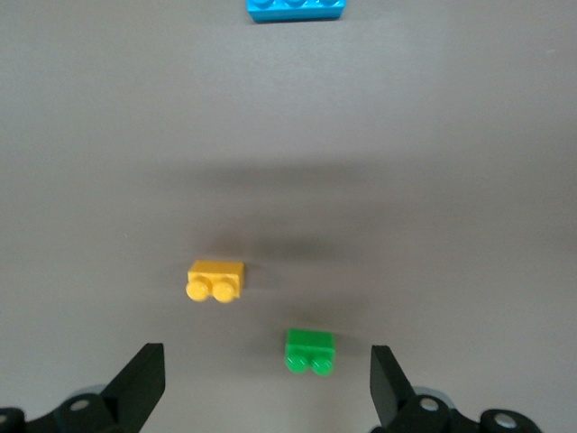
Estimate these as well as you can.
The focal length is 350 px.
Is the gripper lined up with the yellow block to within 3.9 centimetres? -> no
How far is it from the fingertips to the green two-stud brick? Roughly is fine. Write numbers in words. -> thirty-one centimetres
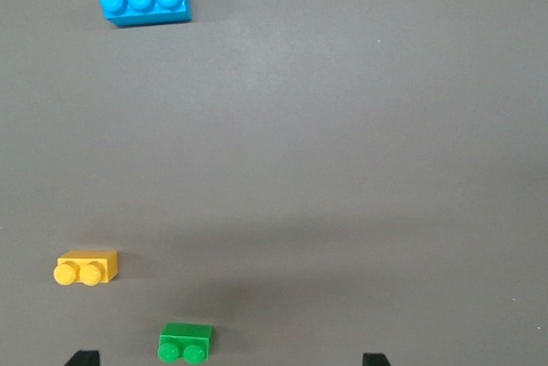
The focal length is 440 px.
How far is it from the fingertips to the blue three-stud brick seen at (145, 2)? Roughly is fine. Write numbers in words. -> forty-four centimetres
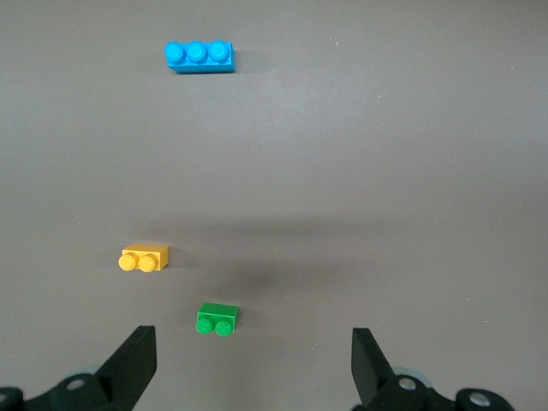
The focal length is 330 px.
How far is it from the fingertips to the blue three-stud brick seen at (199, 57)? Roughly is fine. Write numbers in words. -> forty-three centimetres
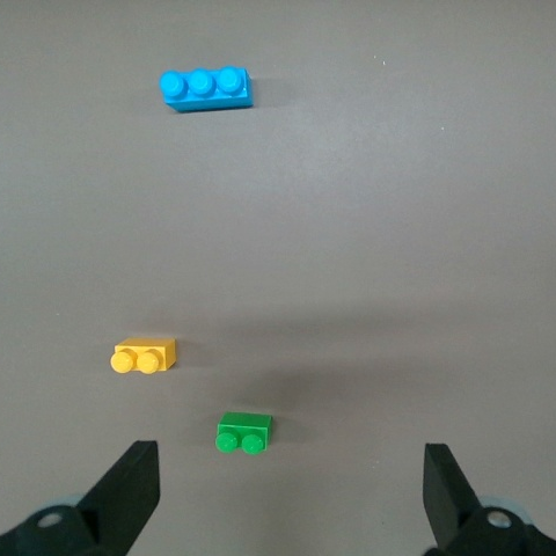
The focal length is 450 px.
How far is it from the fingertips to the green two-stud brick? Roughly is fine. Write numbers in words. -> forty-two centimetres
